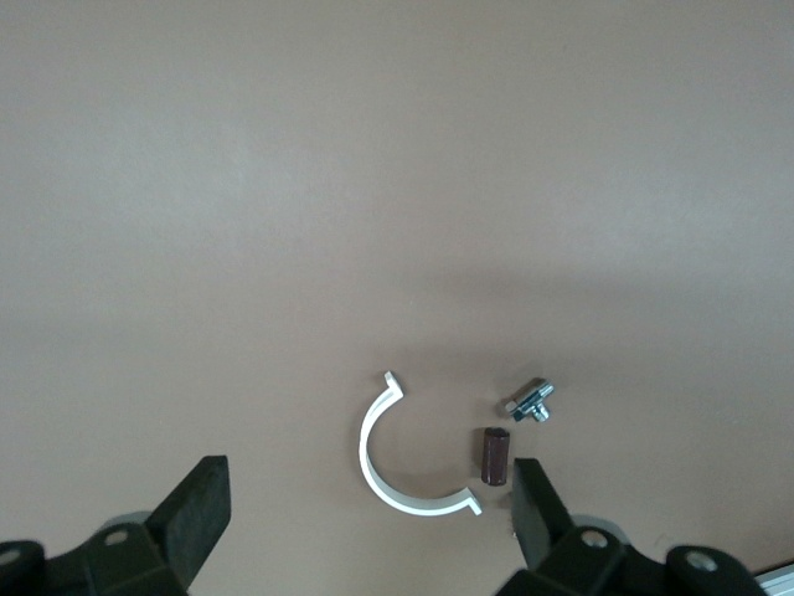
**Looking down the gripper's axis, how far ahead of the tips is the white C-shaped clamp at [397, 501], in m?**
0.38 meters

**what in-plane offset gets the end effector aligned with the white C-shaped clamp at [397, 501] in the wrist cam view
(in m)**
0.01 meters to the right, 0.20 meters down

